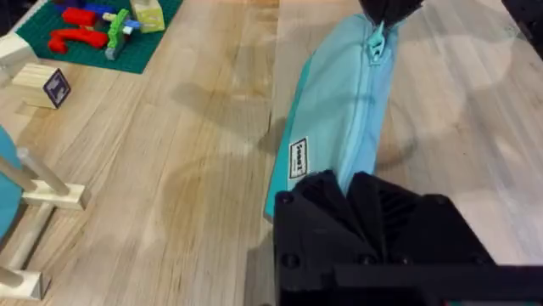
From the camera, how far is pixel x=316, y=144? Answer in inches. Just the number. 9.2
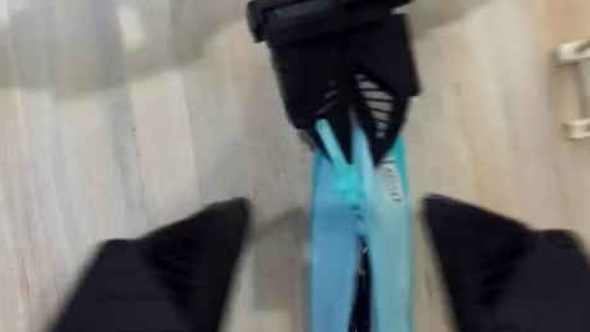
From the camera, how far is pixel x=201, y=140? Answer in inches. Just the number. 16.2
